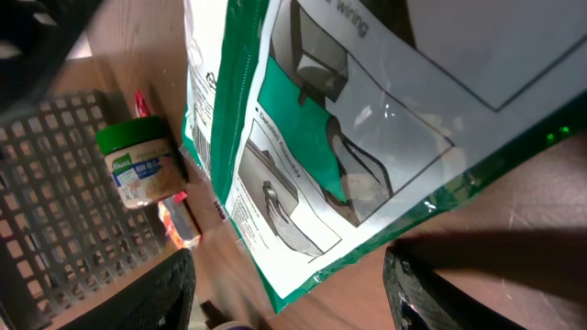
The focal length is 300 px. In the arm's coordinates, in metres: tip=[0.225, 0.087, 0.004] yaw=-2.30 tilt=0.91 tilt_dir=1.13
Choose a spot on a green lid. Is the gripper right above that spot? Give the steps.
Green lid: at (138, 131)
Spot straight below the gripper: (342, 235)
Offset right in the picture ≈ -0.243 m
Offset up in the picture ≈ -0.064 m (as if seen from straight overhead; perspective puts the point's pixel above the landing spot)
Picture right, in the arm's axes = (cos(yaw), sin(yaw)) = (cos(-2.30), sin(-2.30)) = (-0.666, -0.746)
Picture up, in the arm's axes = (-sin(yaw), cos(yaw)) = (0.746, -0.666)
Move = offset right × picture right + offset up × picture up = -0.243 × (-0.666, -0.746) + (-0.064) × (0.746, -0.666) = (0.114, 0.224) m
New position = tip + move = (0.225, 0.087) + (0.114, 0.224) = (0.339, 0.311) m
Length of the move = √(0.114² + 0.224²) = 0.251 m
Lined up (within 0.02 m)? 0.251 ≥ 0.02, so no
